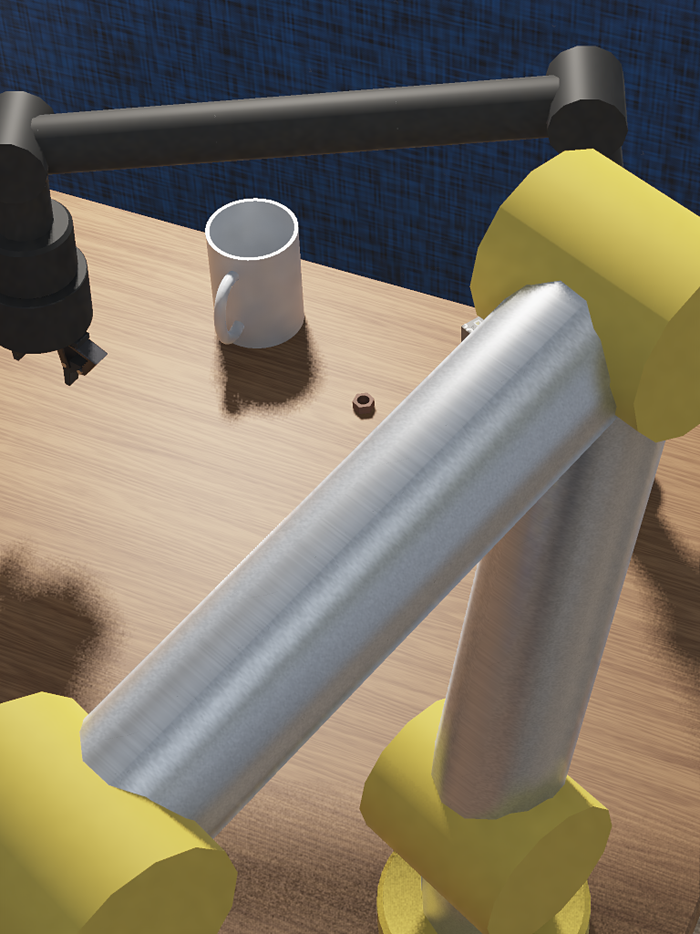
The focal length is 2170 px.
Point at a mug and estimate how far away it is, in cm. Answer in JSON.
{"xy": [255, 285], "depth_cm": 181.9}
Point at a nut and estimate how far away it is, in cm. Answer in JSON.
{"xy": [365, 407], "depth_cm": 181.0}
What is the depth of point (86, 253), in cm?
196.5
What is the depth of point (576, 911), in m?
1.45
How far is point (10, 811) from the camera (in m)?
0.99
